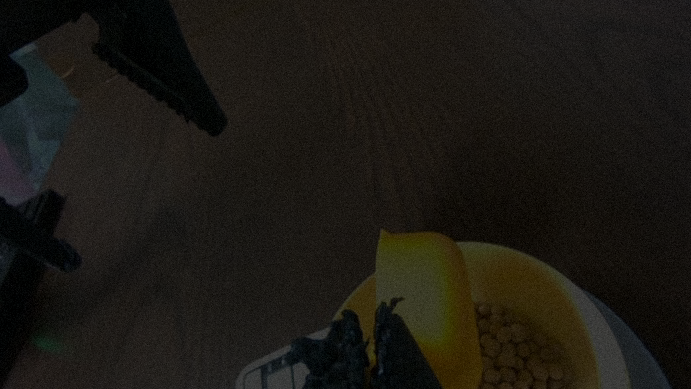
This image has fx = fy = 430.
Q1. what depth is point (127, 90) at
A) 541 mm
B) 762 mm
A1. B

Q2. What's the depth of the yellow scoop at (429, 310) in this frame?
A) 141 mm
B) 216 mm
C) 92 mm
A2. A

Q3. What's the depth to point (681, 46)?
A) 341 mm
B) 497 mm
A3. A

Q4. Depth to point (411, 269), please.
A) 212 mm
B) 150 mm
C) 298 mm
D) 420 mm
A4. B

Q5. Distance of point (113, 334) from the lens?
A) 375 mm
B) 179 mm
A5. A

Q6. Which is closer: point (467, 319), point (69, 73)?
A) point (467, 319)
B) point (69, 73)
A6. A

